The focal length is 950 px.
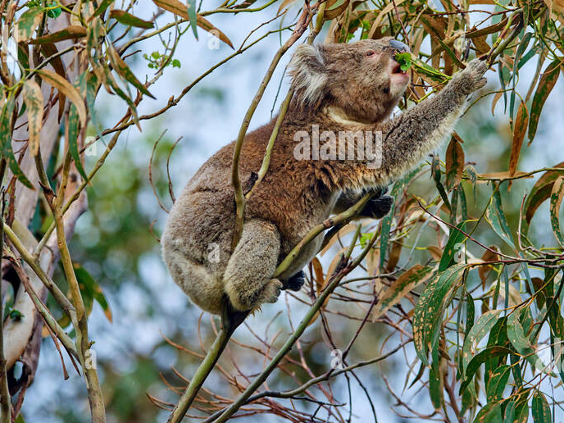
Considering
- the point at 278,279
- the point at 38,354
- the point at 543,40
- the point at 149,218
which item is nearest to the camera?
the point at 543,40

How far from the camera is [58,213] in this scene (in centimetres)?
226

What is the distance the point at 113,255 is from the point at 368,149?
3507mm

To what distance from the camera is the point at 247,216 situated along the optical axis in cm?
292

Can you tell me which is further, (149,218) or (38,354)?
(149,218)

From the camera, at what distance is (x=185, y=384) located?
4.58 metres

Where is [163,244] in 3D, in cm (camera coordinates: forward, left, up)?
(304, 37, -10)

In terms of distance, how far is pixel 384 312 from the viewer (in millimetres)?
2852

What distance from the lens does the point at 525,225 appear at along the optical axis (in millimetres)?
2628

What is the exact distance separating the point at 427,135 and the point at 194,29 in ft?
3.52

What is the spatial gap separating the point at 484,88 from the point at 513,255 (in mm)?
481

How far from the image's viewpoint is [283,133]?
314cm

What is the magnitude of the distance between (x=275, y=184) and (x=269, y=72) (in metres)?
0.98

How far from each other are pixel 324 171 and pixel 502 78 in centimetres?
75

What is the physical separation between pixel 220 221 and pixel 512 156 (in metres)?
0.94

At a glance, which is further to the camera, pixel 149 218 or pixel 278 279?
pixel 149 218

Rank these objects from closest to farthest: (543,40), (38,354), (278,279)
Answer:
(543,40) < (278,279) < (38,354)

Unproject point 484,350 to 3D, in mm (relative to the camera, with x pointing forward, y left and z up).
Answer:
(2377, -511, -351)

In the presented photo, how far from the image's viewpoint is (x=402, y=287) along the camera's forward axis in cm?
273

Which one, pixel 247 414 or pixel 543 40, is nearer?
pixel 543 40

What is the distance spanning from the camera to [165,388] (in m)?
5.96

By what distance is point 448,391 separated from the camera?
3108 millimetres

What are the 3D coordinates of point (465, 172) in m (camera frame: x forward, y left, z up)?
(2.55, -0.50, 0.11)
